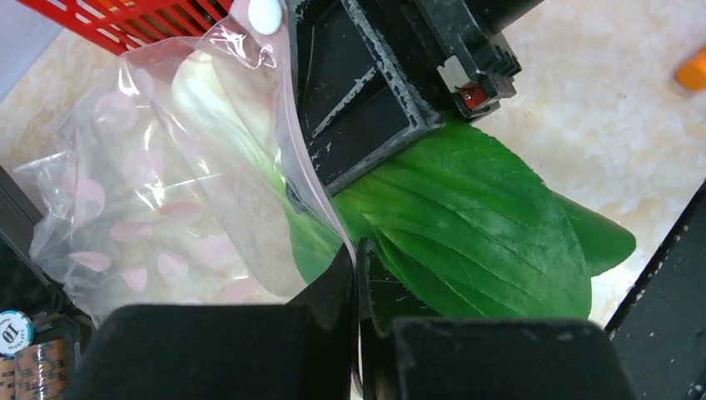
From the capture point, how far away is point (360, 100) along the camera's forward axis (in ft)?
0.429

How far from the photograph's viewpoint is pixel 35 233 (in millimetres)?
298

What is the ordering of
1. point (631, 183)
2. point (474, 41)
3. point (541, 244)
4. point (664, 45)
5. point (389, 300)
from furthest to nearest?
point (664, 45) > point (631, 183) > point (541, 244) > point (474, 41) > point (389, 300)

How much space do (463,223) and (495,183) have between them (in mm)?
20

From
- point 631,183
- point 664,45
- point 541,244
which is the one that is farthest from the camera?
point 664,45

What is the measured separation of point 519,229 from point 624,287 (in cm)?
21.0

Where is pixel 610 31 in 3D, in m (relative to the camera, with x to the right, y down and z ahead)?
(0.231, -0.155, 0.326)

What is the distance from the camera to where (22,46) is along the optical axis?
0.492 meters

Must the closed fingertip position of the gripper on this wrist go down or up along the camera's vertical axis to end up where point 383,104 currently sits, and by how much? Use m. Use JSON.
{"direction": "up", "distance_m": 0.053}

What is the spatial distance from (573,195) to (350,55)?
0.842ft

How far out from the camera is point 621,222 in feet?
0.945

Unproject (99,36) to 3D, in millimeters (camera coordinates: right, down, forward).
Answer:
(-230, -145, 316)

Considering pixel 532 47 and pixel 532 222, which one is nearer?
pixel 532 222

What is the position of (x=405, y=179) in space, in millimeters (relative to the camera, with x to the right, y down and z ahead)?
(19, -9, 151)

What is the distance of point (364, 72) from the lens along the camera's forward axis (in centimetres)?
12.5

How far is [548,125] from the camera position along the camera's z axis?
31.8 centimetres

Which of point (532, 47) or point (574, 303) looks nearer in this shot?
point (574, 303)

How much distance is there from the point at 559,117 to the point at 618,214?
0.095m

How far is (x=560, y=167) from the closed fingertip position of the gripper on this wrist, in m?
0.240

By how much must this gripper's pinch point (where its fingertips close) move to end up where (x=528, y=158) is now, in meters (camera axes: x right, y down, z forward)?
(0.149, -0.056, 0.166)

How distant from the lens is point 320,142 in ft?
0.479

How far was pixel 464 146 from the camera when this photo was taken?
0.471ft

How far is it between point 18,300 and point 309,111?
36.5 centimetres

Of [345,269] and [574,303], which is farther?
[574,303]

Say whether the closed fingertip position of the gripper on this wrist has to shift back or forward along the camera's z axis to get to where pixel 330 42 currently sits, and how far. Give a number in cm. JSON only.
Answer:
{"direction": "back", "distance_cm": 1.8}

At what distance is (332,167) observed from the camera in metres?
0.146
